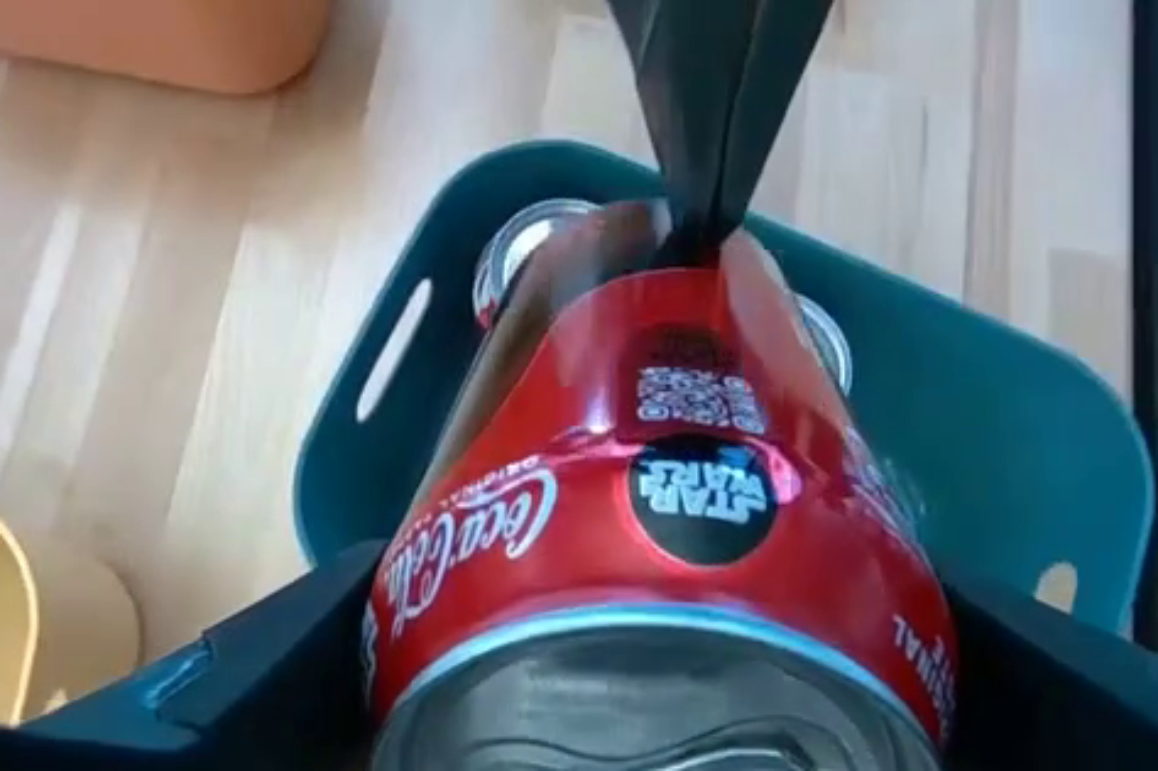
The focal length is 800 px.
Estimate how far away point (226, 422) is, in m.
0.38
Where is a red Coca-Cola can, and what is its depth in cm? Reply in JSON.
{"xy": [662, 659], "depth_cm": 7.0}
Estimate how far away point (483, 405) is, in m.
0.10
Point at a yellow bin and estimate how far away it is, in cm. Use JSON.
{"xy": [42, 647], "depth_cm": 25.1}
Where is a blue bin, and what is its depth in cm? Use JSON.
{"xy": [1004, 432], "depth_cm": 31.8}
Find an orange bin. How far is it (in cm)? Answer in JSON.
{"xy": [211, 42], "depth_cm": 36.2}
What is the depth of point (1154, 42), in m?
0.46
